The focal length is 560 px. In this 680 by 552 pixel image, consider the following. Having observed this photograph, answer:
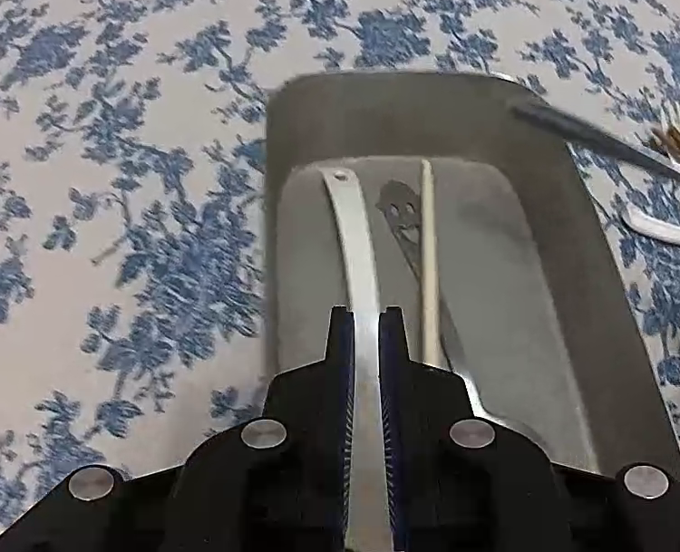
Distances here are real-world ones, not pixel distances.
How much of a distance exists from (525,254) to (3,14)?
401 millimetres

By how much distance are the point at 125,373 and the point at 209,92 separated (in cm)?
16.6

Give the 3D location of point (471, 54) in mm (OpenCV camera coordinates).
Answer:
(83, -138, 324)

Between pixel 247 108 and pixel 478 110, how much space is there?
12.3 centimetres

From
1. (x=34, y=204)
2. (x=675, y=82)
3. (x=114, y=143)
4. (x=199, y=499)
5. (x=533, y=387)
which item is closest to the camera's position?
(x=199, y=499)

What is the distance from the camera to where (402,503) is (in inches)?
2.91

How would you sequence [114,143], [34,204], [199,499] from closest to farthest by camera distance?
[199,499] < [34,204] < [114,143]

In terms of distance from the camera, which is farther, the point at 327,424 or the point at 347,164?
the point at 347,164

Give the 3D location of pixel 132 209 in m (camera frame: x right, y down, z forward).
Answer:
(-0.098, -0.029, 0.249)

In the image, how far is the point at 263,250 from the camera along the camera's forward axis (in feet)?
0.792

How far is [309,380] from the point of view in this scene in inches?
3.93

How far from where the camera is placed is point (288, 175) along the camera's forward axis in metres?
0.258

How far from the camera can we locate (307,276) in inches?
9.19

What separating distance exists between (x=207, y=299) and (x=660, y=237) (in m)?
0.220

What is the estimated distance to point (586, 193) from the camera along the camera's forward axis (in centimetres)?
20.7

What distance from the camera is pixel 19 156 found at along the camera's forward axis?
10.33 inches

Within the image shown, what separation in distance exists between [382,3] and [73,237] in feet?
0.833

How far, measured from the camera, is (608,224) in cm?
25.6

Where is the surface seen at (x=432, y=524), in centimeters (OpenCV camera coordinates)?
(1.2, 3.4, 6.9)

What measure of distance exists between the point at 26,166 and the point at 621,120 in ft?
1.128

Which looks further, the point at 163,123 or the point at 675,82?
the point at 675,82

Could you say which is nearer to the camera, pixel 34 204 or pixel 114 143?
pixel 34 204

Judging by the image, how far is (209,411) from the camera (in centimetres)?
20.3
